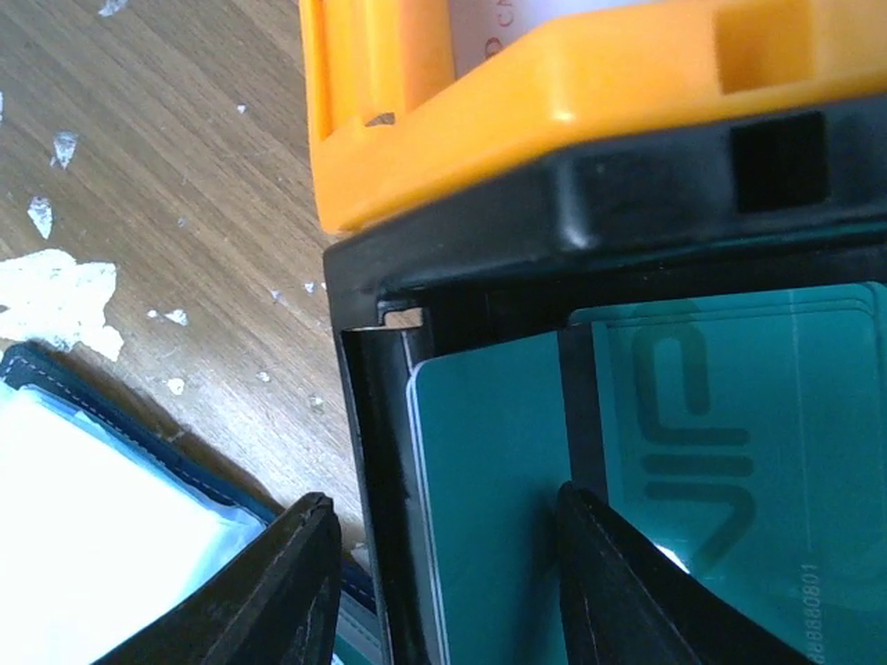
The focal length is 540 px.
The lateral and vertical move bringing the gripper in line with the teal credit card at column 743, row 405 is 0.055 metres right and 0.015 metres up.
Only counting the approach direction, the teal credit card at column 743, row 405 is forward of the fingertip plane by 0.014 metres.
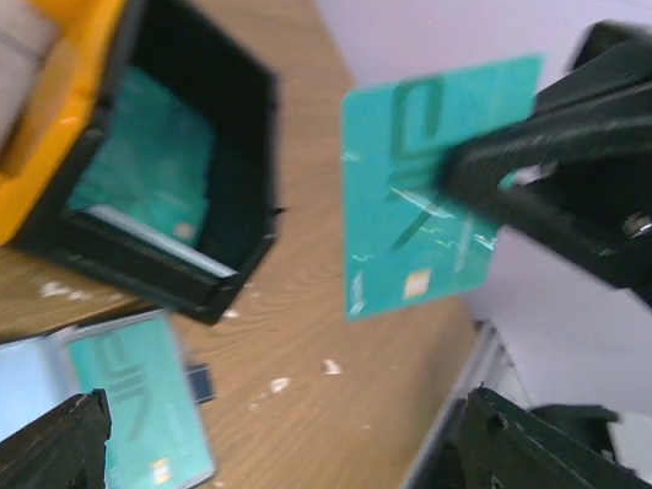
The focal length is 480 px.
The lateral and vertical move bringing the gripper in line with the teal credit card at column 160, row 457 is 0.061 metres left and 0.129 metres down.
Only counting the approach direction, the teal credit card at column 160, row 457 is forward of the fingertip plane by 0.103 metres.
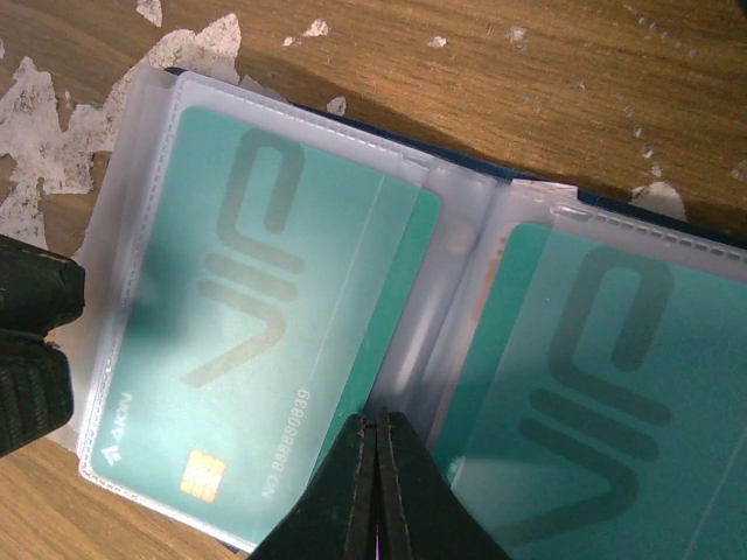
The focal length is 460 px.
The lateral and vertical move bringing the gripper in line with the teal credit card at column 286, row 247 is 0.018 metres left and 0.038 metres up.
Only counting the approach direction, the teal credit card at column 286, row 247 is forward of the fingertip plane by 0.012 metres.
